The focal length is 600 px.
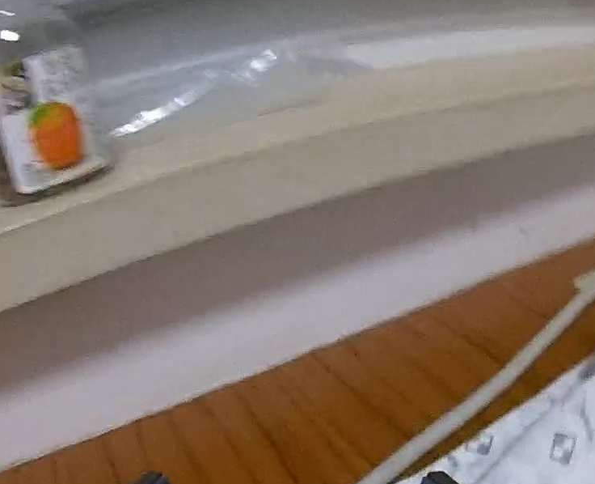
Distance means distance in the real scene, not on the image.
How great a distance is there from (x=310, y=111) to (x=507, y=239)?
0.14 m

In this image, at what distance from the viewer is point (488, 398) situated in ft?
0.74

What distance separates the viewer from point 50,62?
19.4 cm

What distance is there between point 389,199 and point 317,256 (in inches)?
1.79

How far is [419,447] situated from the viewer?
0.677 feet

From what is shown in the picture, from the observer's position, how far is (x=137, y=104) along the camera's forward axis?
0.27m

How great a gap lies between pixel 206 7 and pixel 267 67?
53mm

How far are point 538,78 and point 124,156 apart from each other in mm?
203

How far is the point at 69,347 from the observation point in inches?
9.56

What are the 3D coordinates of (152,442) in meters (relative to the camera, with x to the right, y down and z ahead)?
(-0.062, 0.084, 0.244)

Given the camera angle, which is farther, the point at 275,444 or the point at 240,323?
the point at 240,323

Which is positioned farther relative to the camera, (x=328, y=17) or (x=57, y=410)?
(x=328, y=17)

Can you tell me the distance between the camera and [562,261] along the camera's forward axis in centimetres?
33.9

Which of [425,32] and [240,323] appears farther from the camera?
[425,32]

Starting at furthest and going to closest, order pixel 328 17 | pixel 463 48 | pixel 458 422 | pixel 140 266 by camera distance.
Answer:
1. pixel 463 48
2. pixel 328 17
3. pixel 140 266
4. pixel 458 422

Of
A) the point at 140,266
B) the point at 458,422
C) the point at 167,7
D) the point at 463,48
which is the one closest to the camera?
the point at 458,422

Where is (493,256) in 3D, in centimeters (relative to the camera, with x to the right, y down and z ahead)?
(11.0, 0.6, 33.1)

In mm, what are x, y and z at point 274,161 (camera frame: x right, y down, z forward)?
(-8, -28, 213)

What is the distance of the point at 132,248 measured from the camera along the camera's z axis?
0.652 ft

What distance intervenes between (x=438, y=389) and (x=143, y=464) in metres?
0.13

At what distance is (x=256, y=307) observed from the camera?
0.28m

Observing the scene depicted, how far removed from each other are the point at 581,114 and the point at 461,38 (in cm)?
14.0

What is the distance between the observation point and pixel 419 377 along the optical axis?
0.26m
